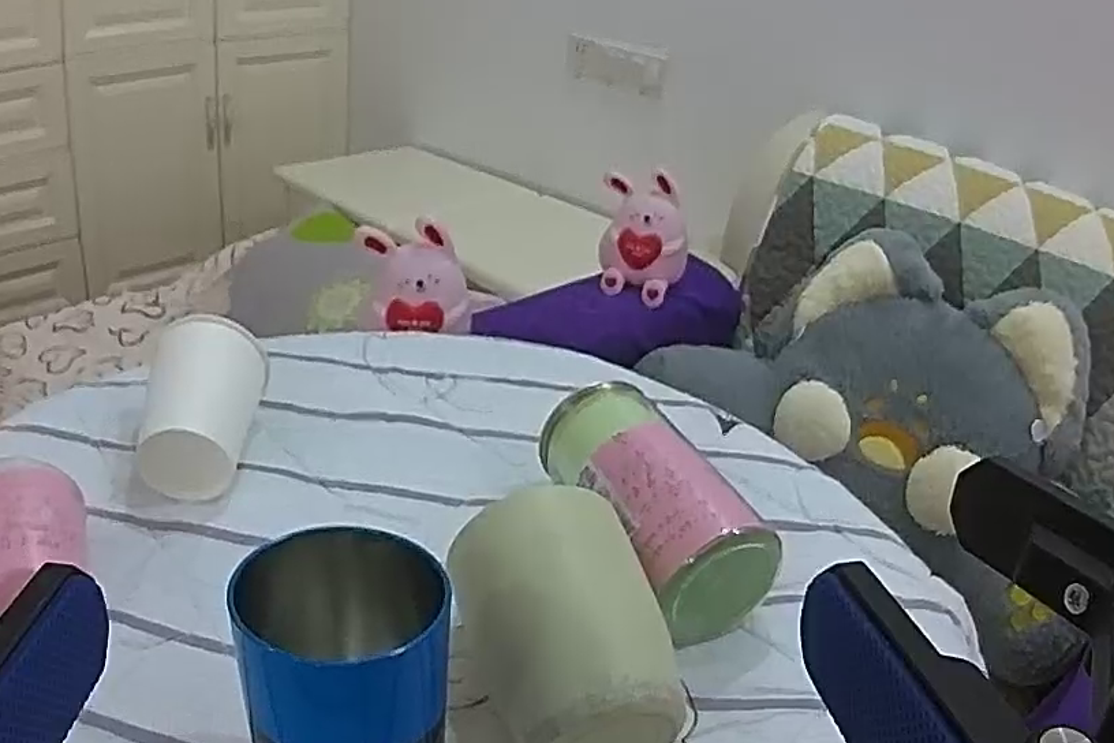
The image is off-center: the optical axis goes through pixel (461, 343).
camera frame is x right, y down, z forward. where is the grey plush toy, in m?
(0.483, 0.066, 0.825)
